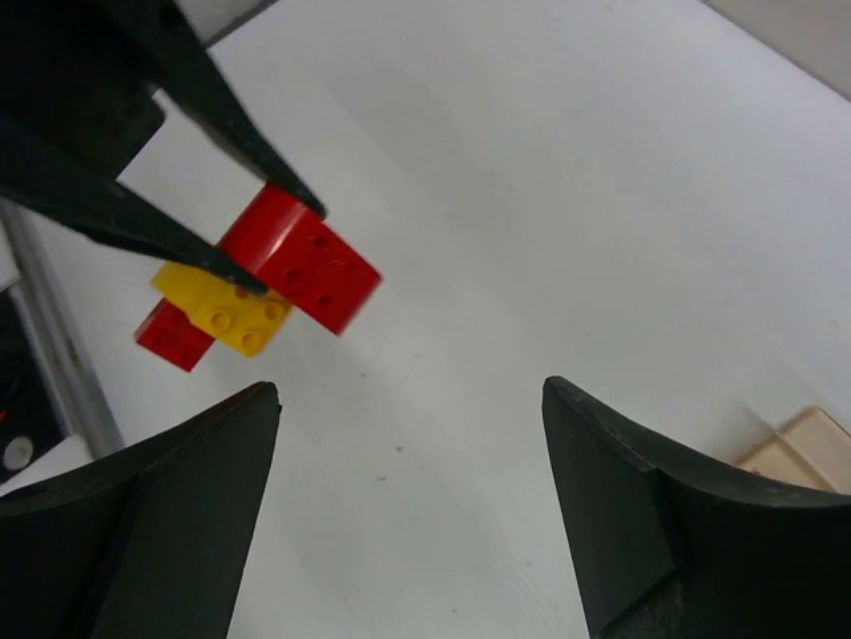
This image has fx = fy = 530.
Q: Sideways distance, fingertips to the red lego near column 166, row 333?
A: 12.4cm to the left
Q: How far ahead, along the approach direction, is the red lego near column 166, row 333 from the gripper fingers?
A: 8.2cm
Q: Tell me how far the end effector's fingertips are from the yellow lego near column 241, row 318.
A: 10.8cm
